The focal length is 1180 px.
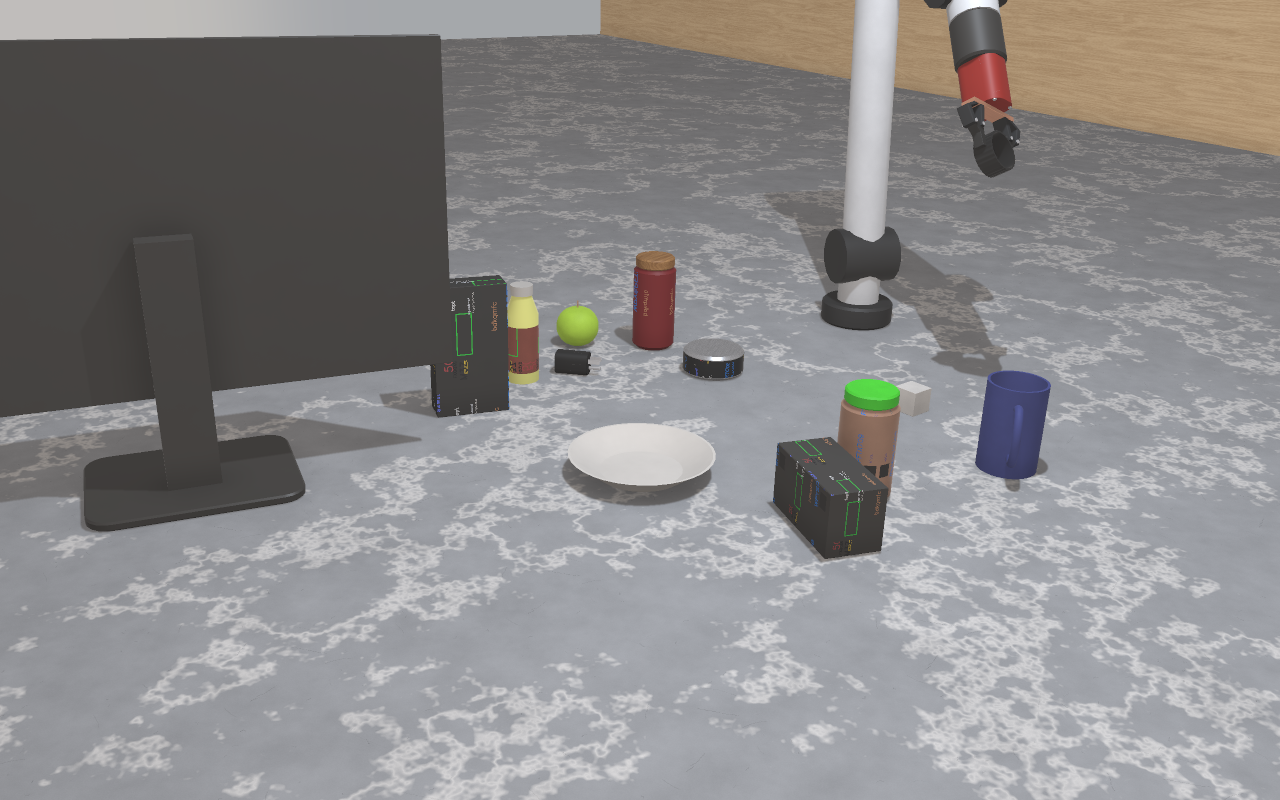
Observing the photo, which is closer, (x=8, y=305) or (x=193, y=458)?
(x=8, y=305)

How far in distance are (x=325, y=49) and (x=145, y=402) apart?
22.44 inches

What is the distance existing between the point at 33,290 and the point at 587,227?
1.358m

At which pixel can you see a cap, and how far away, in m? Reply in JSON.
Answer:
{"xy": [995, 155], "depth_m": 1.453}

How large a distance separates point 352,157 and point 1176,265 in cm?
166.4

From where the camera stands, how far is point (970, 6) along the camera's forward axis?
150.5 cm

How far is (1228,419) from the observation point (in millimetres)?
1547

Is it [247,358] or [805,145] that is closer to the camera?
[247,358]

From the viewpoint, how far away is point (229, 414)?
1.477 metres

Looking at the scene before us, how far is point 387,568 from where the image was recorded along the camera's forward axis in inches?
45.00

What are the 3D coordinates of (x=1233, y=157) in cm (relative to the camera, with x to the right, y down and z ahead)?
(167.6, -68.5, 333.9)

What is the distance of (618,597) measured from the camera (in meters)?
1.105

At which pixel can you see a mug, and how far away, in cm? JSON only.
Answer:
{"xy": [1012, 424], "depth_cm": 133.9}

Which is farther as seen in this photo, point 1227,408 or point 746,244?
point 746,244

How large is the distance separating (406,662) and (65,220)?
0.556m

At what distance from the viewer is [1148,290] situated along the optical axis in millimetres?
2089

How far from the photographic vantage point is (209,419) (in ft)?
4.099

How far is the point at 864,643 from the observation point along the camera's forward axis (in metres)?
1.046

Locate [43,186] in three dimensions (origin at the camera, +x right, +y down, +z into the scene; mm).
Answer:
(-570, -204, 1130)
